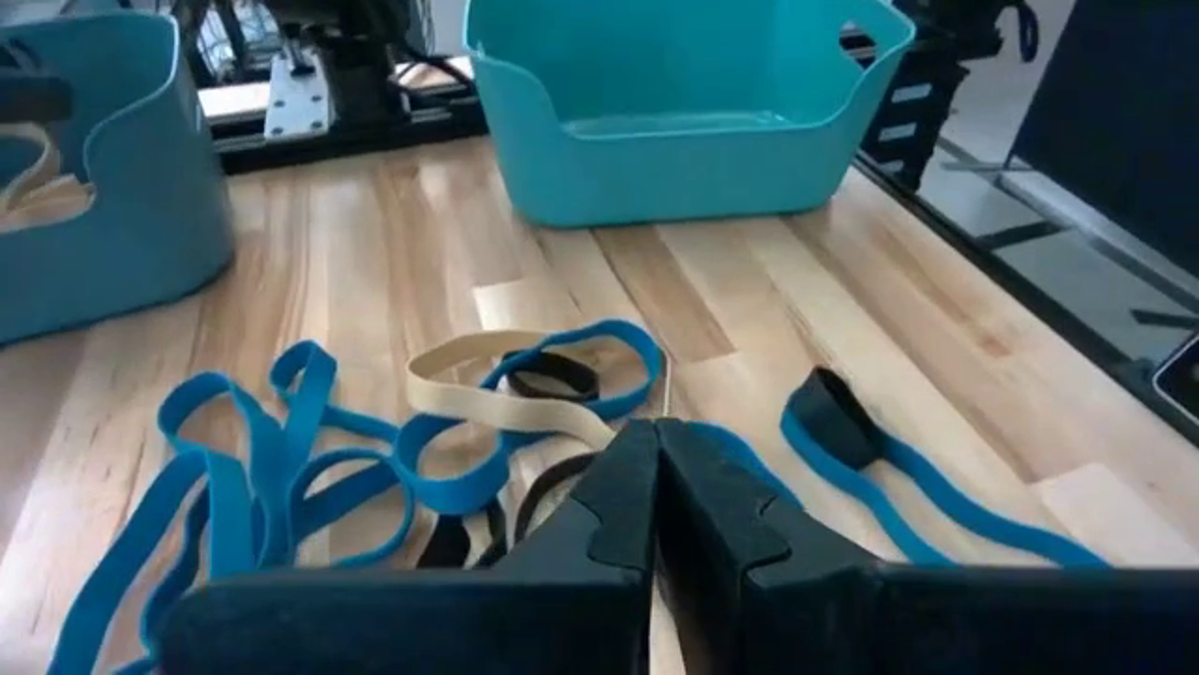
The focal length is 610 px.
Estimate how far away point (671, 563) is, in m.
0.089
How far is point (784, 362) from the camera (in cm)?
33.4
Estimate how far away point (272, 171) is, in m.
0.486
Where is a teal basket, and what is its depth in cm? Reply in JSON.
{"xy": [680, 109], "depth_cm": 53.2}
